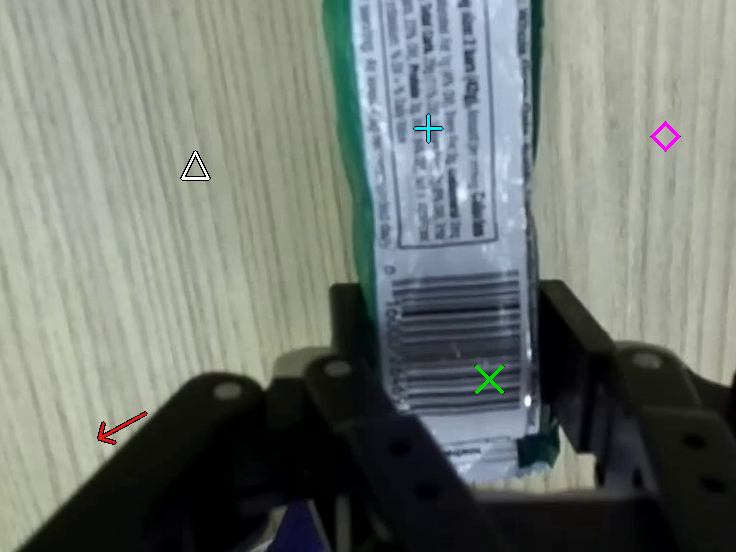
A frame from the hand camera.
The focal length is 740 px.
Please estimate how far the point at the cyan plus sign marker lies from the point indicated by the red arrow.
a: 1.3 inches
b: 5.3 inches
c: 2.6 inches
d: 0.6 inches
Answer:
b
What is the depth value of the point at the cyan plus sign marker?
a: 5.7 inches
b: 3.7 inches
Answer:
a
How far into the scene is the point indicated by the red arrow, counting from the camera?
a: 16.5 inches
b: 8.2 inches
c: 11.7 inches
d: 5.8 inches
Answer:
b
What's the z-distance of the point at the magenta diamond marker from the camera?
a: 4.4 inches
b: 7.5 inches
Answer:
b
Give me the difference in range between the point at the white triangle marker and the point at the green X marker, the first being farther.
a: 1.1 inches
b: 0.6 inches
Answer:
a
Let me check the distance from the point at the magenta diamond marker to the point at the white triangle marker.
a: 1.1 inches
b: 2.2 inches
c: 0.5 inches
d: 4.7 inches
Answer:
d
